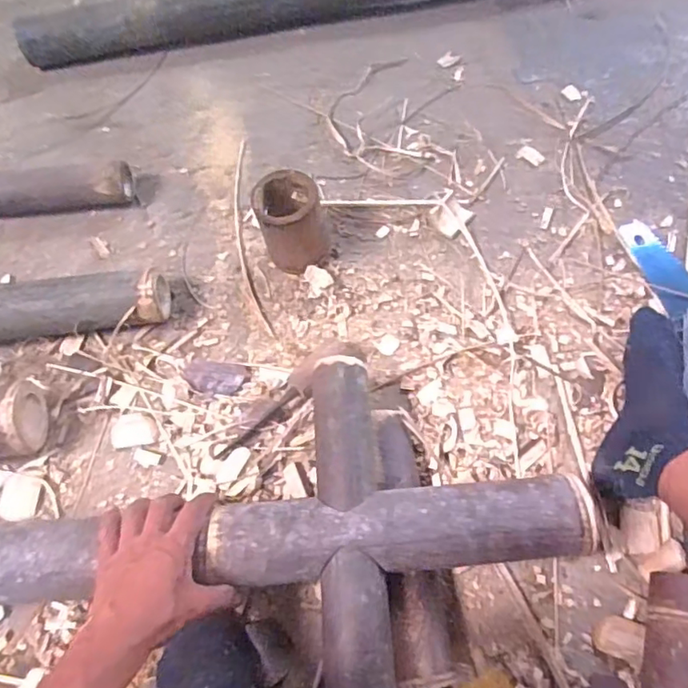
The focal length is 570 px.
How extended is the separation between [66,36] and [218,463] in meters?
0.77

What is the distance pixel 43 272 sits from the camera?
79.3 centimetres

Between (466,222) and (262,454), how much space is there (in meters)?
0.43

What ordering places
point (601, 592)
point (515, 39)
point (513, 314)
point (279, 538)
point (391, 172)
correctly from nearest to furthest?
point (279, 538)
point (601, 592)
point (513, 314)
point (391, 172)
point (515, 39)

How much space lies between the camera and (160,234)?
831 millimetres

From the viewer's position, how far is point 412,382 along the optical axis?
0.72 m

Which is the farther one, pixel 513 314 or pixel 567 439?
pixel 513 314

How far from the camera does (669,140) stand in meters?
0.88

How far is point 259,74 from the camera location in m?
0.96

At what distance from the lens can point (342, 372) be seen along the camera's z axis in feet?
2.01

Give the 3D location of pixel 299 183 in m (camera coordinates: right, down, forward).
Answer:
(-0.056, -0.201, 0.717)

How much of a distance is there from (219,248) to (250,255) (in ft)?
0.16

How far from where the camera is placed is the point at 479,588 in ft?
2.02

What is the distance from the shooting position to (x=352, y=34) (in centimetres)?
102.0

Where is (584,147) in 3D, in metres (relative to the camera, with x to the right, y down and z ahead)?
(0.370, -0.302, 0.879)

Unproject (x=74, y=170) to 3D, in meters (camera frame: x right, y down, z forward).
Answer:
(-0.385, -0.248, 0.815)

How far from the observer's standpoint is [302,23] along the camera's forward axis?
103.0cm

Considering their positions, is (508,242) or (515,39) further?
(515,39)

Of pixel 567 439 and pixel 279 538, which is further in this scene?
pixel 567 439

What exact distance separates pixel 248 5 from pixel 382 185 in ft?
1.42

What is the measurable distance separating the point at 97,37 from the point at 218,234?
43.7 cm

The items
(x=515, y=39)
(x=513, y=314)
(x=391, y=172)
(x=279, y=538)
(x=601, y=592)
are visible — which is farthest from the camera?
(x=515, y=39)

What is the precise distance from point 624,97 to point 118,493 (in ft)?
3.11
